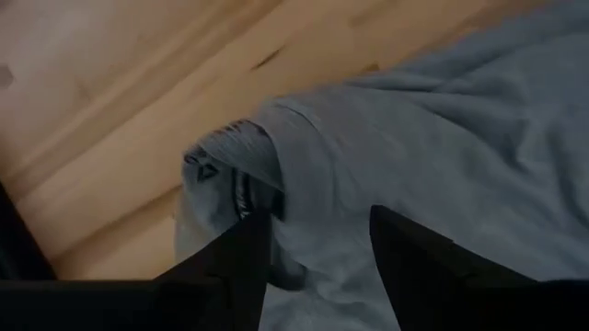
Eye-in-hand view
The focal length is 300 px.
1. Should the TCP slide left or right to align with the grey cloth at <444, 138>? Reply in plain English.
With respect to the fingers, the grey cloth at <444, 138> is located on the right.
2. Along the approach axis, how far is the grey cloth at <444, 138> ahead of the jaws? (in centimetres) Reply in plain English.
Ignoring sideways offset, the grey cloth at <444, 138> is ahead of the fingertips along the approach axis by 6.0 centimetres.
